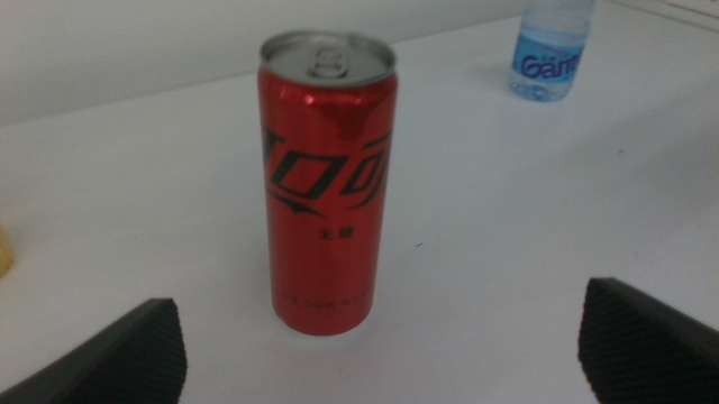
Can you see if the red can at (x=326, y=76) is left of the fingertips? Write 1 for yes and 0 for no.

1

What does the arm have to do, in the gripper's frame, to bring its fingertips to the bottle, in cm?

right: 17.9 cm / up: 5.4 cm / forward: 40.1 cm

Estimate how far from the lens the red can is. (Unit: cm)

18.4 cm

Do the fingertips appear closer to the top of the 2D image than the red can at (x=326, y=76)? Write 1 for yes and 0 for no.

0

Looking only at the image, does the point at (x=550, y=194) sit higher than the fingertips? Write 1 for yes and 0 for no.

1

